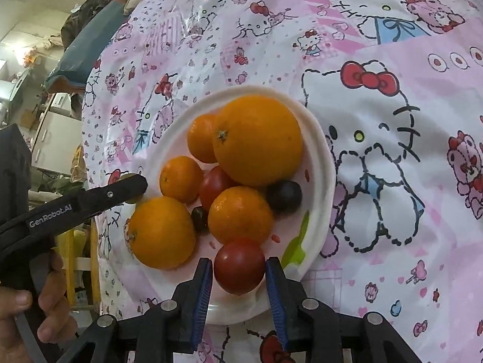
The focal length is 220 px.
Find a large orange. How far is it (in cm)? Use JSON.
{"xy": [257, 140], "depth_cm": 11.8}
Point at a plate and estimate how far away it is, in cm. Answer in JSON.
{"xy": [321, 171], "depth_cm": 12.1}
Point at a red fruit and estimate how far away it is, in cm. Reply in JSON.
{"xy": [239, 266], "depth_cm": 11.6}
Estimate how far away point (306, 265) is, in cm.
11.2
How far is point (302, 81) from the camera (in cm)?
14.3
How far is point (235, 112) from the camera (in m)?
0.12
